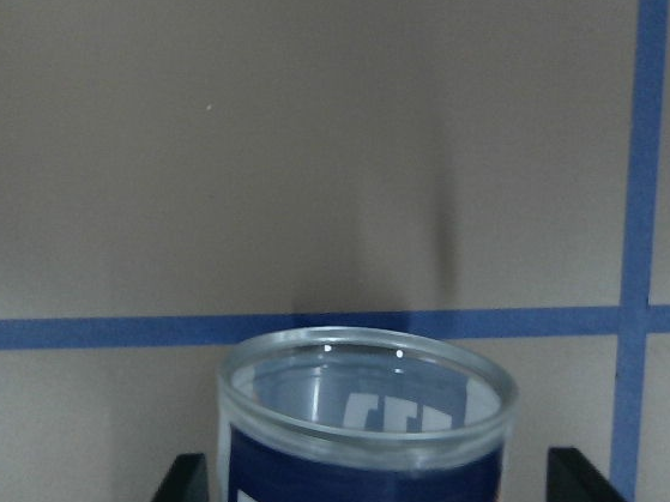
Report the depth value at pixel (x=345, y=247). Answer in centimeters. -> Maybe 18.1 cm.
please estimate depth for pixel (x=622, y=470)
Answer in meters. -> The camera is 0.197 m from pixel (x=622, y=470).
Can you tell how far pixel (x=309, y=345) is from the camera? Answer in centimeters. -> Pixel (x=309, y=345) sits about 18.3 cm away.
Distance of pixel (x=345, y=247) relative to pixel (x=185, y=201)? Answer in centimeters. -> It's about 5.3 cm.
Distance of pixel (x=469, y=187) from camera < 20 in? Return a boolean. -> true
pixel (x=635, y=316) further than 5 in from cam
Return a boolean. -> true
